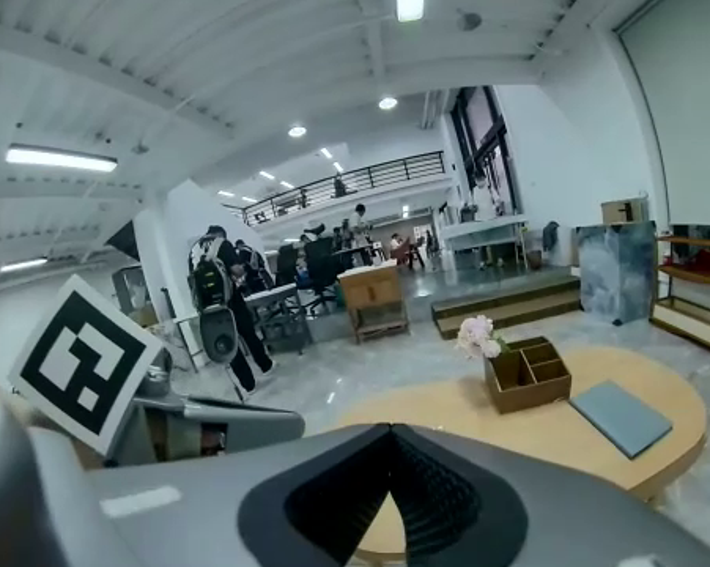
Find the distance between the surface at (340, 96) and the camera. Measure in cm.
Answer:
228.7cm.
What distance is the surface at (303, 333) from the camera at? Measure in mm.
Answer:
Looks like 2841mm.
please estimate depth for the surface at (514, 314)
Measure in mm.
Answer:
The camera is 1795mm from the surface at (514, 314).
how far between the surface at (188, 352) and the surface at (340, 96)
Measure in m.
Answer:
The distance is about 3.793m.
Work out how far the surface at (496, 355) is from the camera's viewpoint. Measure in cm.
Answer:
48.2cm, roughly.
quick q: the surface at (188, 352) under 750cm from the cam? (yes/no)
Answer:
Yes
